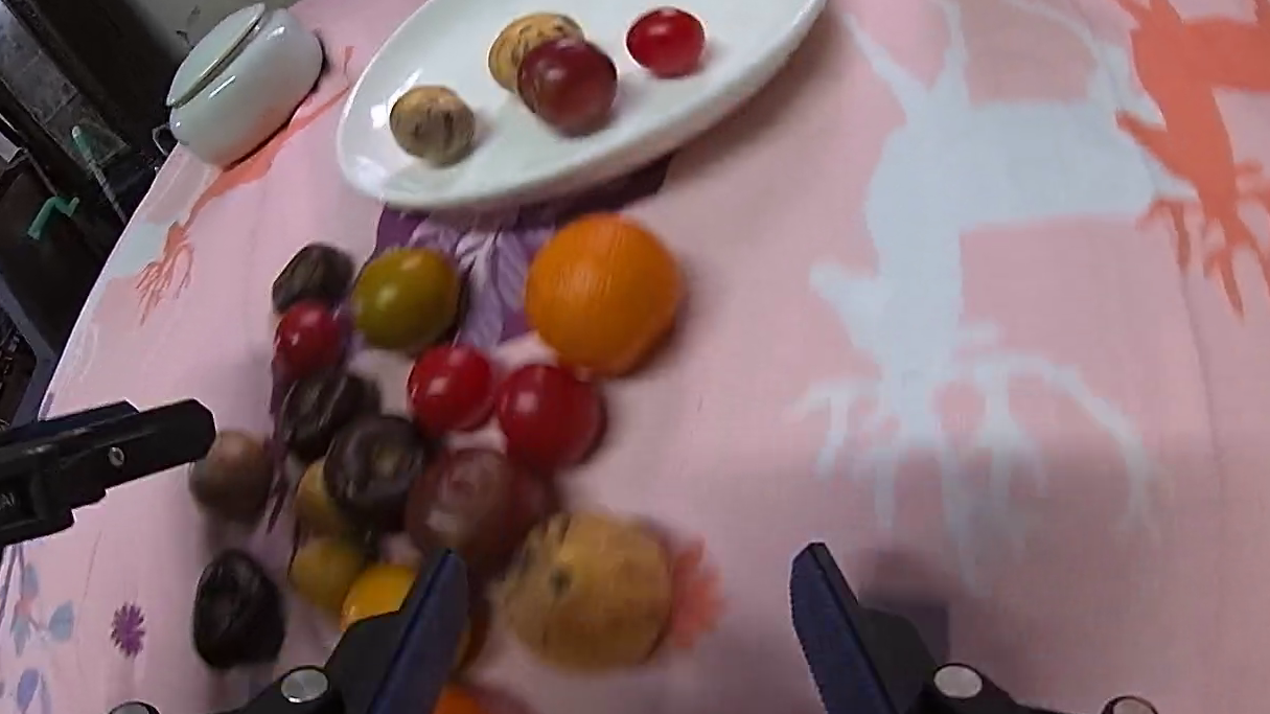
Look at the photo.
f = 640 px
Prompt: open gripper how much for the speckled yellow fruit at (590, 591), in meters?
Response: 0.042 m

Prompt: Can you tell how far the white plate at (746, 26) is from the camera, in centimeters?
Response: 25.2 cm

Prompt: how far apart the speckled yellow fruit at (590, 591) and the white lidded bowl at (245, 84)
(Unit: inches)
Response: 17.5 in

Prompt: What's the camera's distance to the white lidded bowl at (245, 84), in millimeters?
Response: 365 mm

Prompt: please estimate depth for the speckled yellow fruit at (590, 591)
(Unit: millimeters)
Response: 142 mm

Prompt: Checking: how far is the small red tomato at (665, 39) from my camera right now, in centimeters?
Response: 23.1 cm

